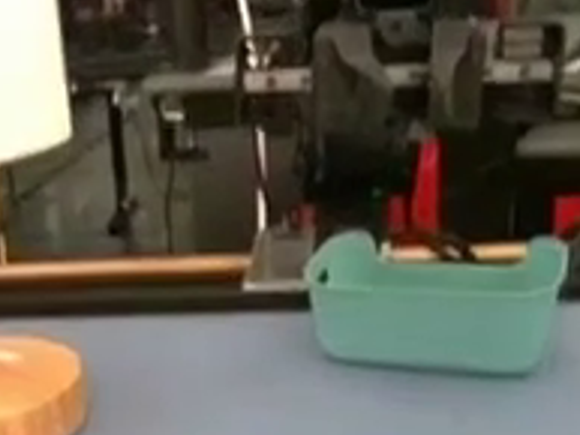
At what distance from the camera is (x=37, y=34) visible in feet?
1.673

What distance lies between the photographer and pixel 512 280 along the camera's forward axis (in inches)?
27.46

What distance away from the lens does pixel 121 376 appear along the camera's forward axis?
2.118 feet

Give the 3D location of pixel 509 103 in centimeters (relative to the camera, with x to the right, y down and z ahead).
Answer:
(12.1, -6.3, 60.6)

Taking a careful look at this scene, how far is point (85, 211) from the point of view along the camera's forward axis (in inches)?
139.95

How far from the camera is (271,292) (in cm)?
77.5

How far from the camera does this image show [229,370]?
0.648m

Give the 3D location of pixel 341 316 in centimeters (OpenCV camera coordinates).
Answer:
(3.1, 6.5, 64.9)

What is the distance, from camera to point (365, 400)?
23.58 inches

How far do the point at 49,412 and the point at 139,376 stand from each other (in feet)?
0.379

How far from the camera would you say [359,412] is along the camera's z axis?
579mm

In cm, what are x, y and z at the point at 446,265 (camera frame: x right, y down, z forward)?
(10.6, 3.6, 71.9)

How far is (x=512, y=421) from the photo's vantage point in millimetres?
566

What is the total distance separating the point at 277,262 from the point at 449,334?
22.3cm
